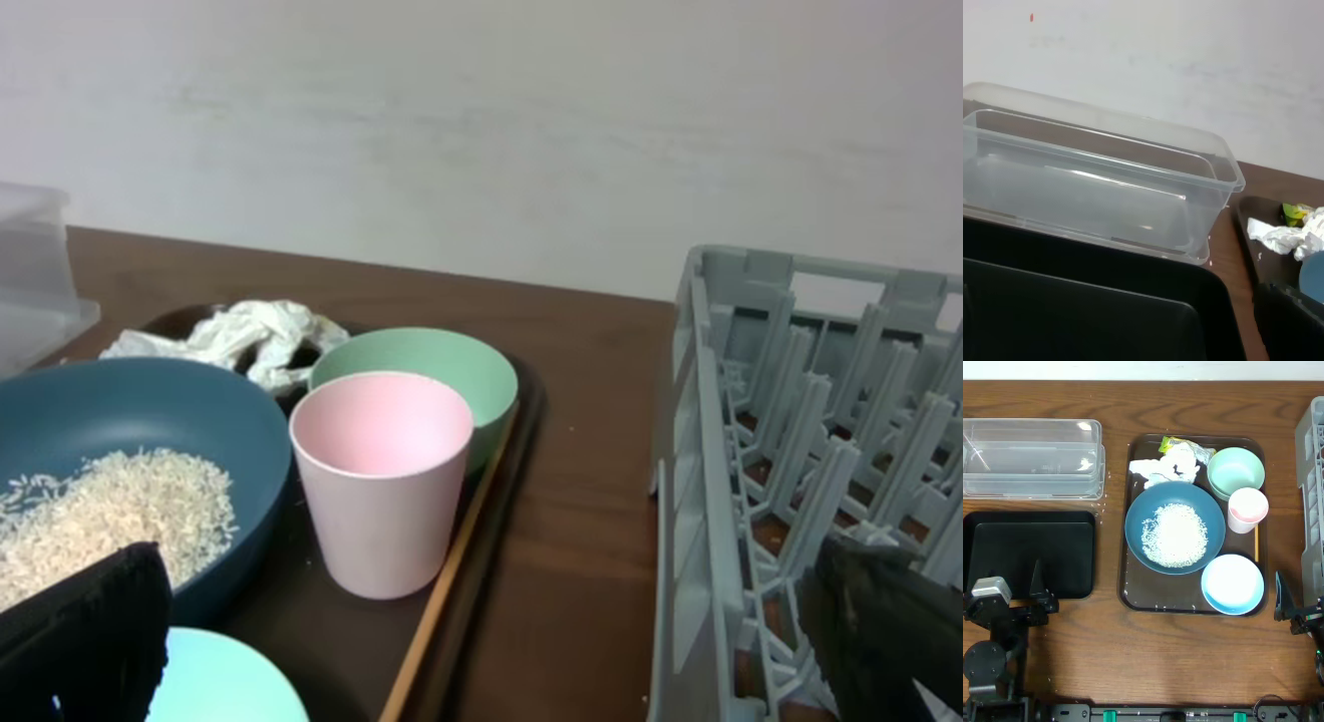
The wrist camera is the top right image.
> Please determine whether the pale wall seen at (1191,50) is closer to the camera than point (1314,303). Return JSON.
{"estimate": false}
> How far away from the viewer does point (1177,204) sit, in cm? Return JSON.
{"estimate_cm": 33.6}
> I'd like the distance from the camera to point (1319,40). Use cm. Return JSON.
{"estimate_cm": 53.8}
